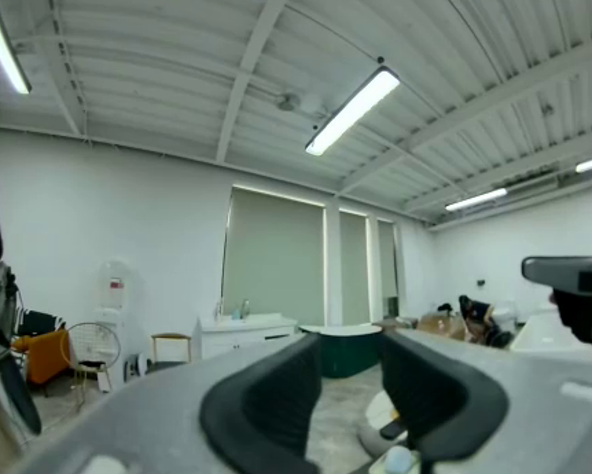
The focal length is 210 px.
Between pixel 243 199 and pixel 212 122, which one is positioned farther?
pixel 243 199

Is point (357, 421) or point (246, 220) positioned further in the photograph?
point (246, 220)

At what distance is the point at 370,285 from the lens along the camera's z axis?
3.476 m

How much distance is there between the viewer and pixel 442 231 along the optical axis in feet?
13.731

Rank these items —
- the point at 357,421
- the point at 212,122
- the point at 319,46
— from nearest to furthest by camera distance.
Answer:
the point at 319,46 < the point at 357,421 < the point at 212,122

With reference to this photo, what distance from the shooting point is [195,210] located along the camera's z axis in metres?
2.540

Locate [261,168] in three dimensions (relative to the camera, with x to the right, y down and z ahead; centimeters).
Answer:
(-47.2, -90.2, 271.7)

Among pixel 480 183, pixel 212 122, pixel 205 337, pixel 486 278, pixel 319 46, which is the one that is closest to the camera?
pixel 319 46

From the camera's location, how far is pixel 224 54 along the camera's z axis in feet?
4.278

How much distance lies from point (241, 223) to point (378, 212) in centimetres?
259.5

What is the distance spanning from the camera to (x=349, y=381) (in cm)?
211.4

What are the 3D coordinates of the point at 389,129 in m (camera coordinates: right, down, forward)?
(0.993, -1.204, 1.976)

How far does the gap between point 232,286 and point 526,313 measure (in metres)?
5.224

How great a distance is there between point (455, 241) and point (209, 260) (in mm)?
4887

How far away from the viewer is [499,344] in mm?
1880

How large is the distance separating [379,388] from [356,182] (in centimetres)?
265.7

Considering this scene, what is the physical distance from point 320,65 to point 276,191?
1.903m

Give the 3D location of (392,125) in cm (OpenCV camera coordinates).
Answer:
(100.0, -122.6, 191.5)

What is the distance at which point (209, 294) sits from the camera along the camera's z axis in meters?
2.423

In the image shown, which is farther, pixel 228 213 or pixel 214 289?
pixel 228 213

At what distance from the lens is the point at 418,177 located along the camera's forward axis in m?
2.871

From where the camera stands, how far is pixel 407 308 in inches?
141.44

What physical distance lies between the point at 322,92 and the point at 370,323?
11.333 ft
